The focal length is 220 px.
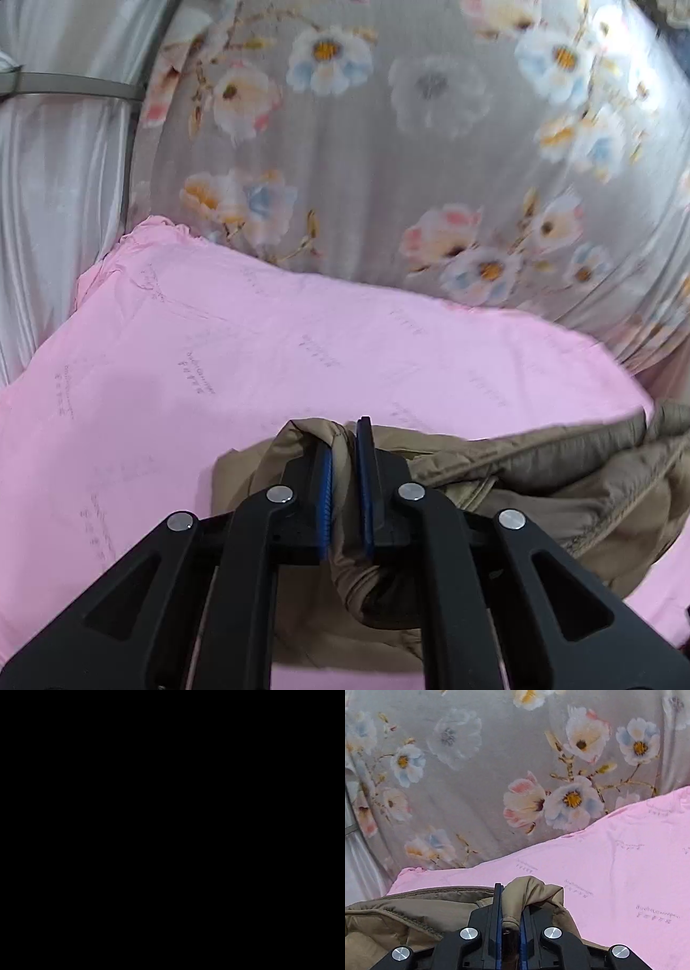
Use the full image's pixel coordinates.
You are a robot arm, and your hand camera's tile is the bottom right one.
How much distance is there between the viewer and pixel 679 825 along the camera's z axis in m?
0.555

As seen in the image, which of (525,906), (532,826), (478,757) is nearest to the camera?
(525,906)

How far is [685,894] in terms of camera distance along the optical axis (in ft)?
1.116

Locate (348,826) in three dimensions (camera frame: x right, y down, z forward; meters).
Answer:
(-0.748, -0.021, 0.764)

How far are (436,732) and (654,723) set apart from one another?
75.0 centimetres

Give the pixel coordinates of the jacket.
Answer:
[384, 938]

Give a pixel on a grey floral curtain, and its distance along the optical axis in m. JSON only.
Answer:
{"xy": [508, 741], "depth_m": 0.675}

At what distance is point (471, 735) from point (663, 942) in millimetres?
762

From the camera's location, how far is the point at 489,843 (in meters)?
0.878

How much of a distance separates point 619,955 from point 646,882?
0.466m

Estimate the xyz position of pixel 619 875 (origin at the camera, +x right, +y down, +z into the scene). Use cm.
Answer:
(25.9, 11.3, 50.9)

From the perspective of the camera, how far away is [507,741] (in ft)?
2.218

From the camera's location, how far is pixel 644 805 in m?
0.693

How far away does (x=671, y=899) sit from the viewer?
355mm

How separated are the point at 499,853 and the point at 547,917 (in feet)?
2.647

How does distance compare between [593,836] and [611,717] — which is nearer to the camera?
[611,717]

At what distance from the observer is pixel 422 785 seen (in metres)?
0.787

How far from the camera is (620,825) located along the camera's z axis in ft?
2.310

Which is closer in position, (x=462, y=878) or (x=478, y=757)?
(x=478, y=757)
